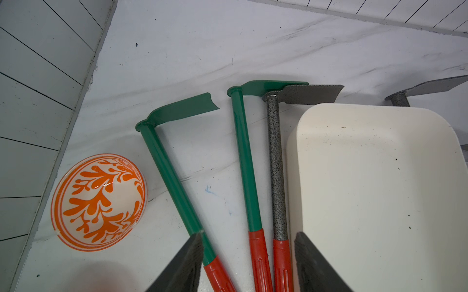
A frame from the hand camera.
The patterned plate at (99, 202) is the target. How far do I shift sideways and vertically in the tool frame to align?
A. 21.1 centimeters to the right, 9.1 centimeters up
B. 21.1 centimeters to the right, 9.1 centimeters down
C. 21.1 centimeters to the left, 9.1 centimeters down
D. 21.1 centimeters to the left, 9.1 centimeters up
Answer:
C. 21.1 centimeters to the left, 9.1 centimeters down
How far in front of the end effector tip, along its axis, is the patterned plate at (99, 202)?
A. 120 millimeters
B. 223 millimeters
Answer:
A. 120 millimeters
